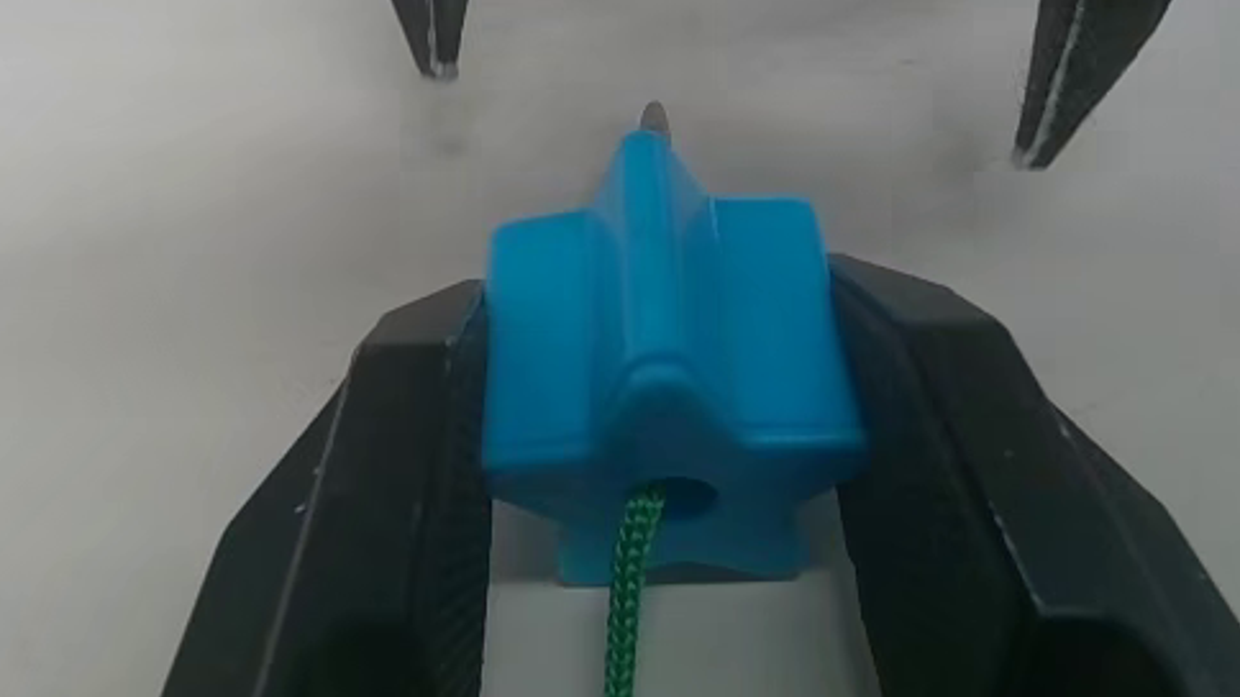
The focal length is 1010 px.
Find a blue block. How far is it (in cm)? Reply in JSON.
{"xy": [662, 326], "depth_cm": 7.3}
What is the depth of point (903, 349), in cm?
7.3
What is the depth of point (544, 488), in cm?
8.0
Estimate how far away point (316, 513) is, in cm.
6.5
